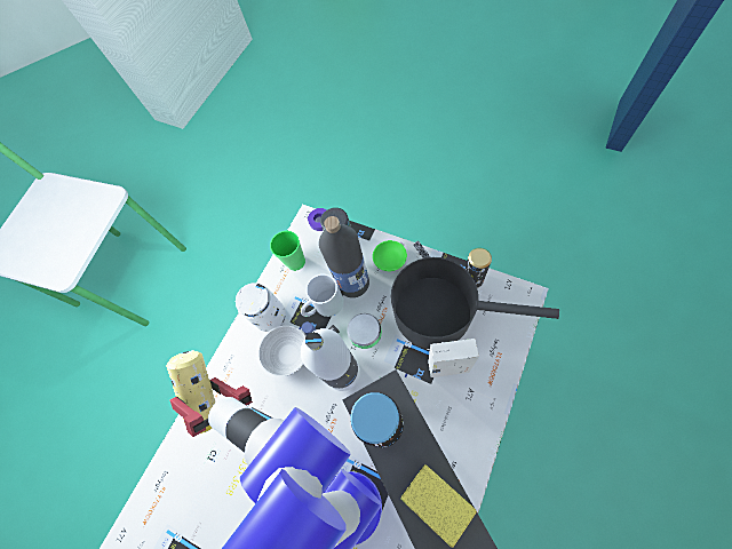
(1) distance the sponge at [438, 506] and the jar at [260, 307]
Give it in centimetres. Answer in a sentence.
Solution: The straight-line distance between the sponge at [438, 506] and the jar at [260, 307] is 57.7 cm.
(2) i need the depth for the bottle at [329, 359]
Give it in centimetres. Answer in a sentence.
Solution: The range from the camera to the bottle at [329, 359] is 75.3 cm.
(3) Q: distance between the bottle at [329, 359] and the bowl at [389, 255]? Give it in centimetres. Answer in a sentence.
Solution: In the real scene, the bottle at [329, 359] and the bowl at [389, 255] are separated by 43.4 cm, point to point.
